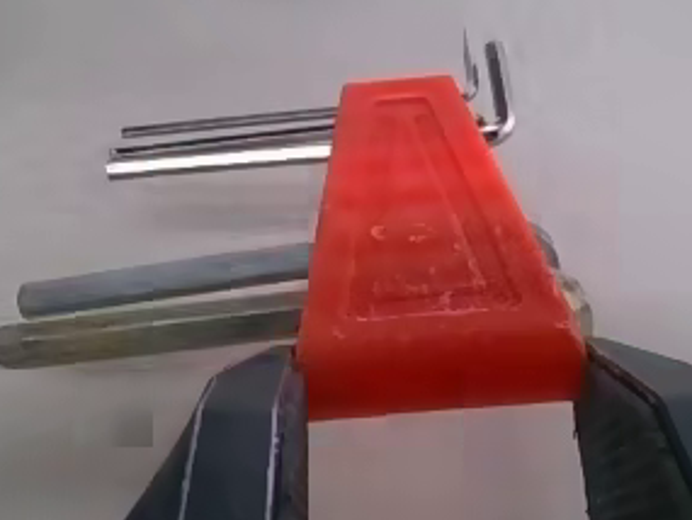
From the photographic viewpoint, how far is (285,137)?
0.151m

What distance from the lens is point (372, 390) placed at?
0.092m

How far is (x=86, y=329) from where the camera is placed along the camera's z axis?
113mm

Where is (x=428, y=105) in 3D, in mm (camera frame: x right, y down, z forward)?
(11, -20, 129)

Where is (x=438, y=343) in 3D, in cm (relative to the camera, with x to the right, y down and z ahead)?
(0.9, 0.8, 9.1)

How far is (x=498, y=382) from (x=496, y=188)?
0.028 metres

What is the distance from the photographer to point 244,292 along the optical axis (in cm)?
11.8

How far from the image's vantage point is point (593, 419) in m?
0.089

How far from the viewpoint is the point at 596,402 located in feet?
0.288

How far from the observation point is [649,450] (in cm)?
7.4

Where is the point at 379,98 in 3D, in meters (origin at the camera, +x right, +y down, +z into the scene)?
(0.004, -0.021, 0.131)

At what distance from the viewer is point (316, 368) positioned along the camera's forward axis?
91 mm

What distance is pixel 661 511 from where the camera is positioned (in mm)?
71
